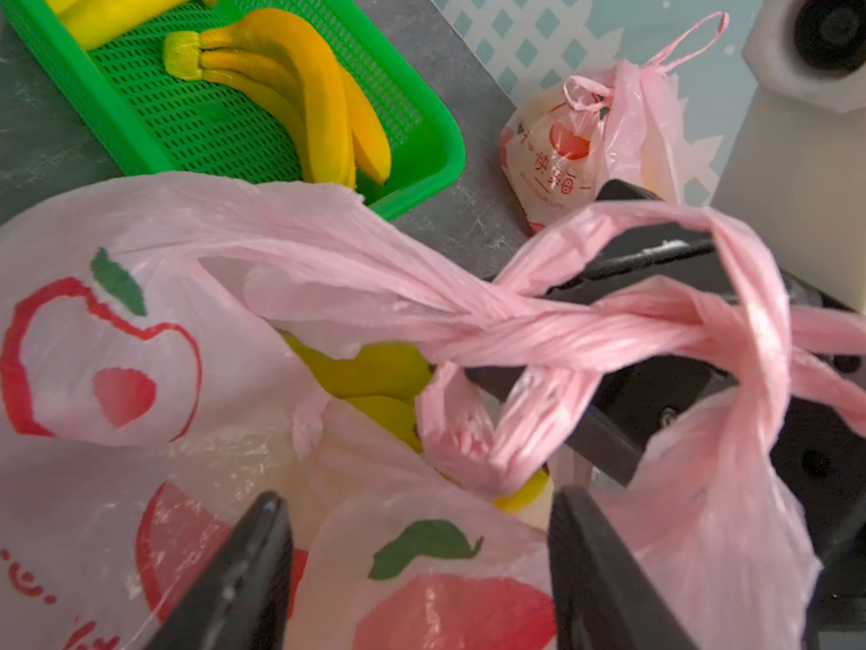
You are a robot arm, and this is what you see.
Measured only along the gripper's pointing direction, how far away from the fingertips is the green basket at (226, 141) (centimetres)? Answer in a sentence.
=> The green basket is 39.2 cm ahead.
If the jaws kept going straight ahead, would they pass within 4 cm of the bag at (134, 405)?
=> Nope
how much further does the gripper need to advance to be level with the bag at (134, 405)
I need it in centimetres. Tell me briefly.
=> Approximately 3.9 cm.
Give the horizontal offset in the image from the fingertips to the green basket. I need it in centimetres. Tell me briefly.
=> 16.5 cm left or so.
